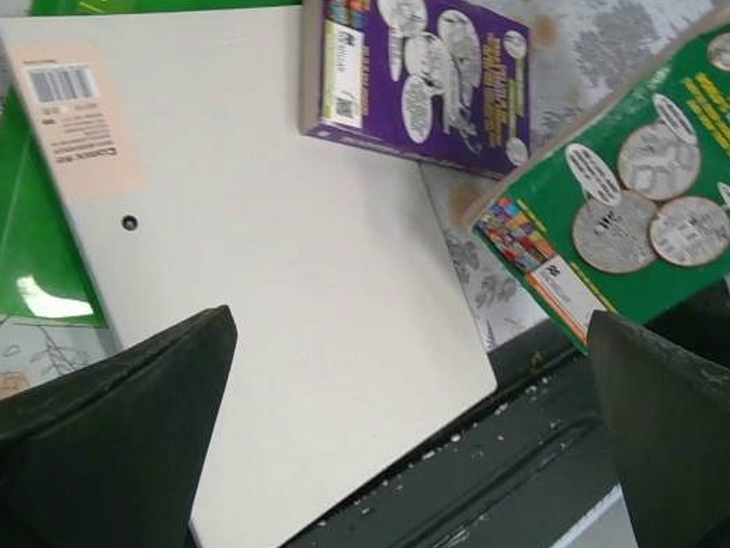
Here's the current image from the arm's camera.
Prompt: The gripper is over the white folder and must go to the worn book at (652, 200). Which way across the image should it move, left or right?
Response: right

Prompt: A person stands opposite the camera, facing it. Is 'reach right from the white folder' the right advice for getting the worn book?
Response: no

